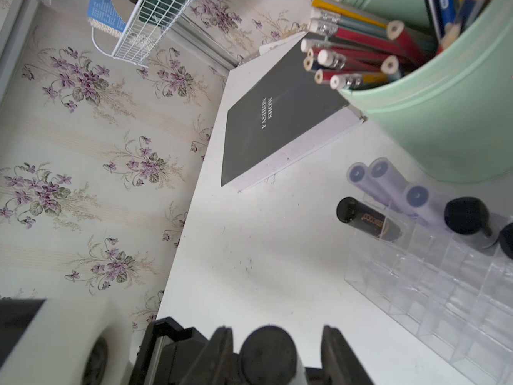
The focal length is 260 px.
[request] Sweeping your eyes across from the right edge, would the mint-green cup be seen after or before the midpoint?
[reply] Before.
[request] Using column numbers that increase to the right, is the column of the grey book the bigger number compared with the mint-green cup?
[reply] No.
